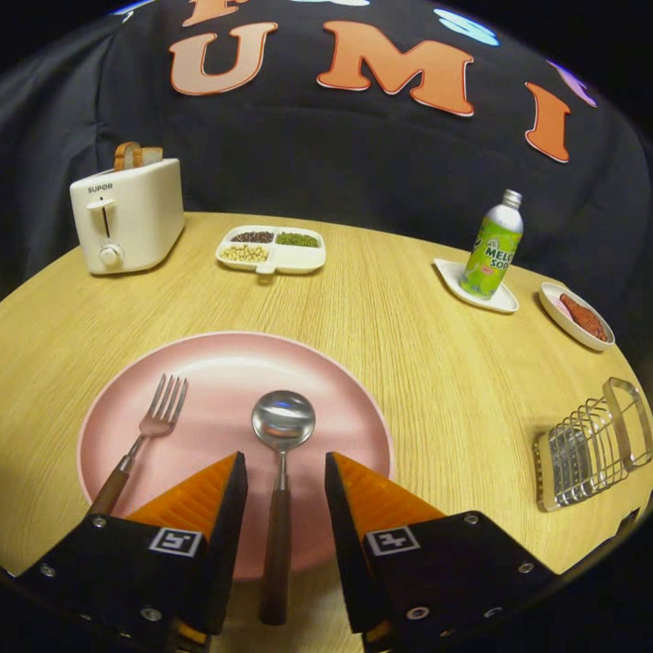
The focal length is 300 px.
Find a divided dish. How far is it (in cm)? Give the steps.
Location: (272, 249)
Opposite edges: (217, 249), (325, 249)
Span in the image = 325 - 217 = 108 px
Actual span ~ 15.9 cm
Depth = focal length * actual span / span in the image = 300 * 15.9 / 108 = 44.2 cm
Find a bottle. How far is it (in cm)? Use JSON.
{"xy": [494, 245], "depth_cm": 31.1}
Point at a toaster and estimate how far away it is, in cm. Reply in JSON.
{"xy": [127, 218], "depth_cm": 29.6}
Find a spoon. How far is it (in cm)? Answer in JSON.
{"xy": [282, 453], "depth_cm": 17.9}
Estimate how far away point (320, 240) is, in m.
0.458
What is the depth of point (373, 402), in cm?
19.4
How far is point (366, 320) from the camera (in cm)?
32.0
